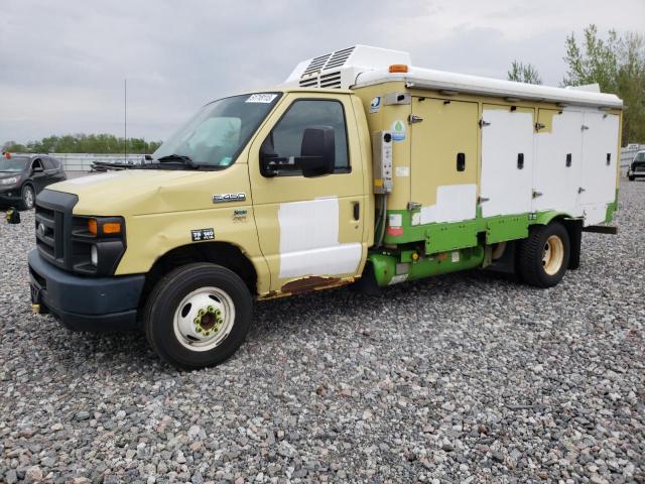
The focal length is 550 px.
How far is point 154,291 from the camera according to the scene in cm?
440

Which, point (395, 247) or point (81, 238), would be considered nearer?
point (81, 238)

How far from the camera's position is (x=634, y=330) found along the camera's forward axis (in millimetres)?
5598

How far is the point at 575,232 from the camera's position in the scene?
780 centimetres

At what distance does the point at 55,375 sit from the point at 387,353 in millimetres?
2868

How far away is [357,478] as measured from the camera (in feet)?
10.5

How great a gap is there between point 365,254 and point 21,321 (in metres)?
3.76

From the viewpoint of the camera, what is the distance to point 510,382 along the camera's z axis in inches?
175

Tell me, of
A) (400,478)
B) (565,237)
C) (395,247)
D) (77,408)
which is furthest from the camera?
(565,237)

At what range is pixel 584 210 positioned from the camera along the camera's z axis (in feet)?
25.5

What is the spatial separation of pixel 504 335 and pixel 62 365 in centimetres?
417

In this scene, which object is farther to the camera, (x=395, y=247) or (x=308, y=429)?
(x=395, y=247)

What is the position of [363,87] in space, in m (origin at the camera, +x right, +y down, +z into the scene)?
(0.43, -1.62, 5.72)

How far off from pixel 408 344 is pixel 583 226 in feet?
13.3

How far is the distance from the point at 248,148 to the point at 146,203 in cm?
102

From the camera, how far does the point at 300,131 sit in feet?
16.9

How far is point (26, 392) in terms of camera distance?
4250 millimetres

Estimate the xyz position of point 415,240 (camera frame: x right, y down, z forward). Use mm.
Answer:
(987, -16, 5773)

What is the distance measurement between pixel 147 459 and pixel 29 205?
14.9m

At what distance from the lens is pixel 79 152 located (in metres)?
41.1

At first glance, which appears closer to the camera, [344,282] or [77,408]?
[77,408]

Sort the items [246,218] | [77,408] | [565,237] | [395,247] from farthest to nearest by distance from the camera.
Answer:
[565,237]
[395,247]
[246,218]
[77,408]

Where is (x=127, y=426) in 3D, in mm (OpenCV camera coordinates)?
(-1343, 1267, 3756)
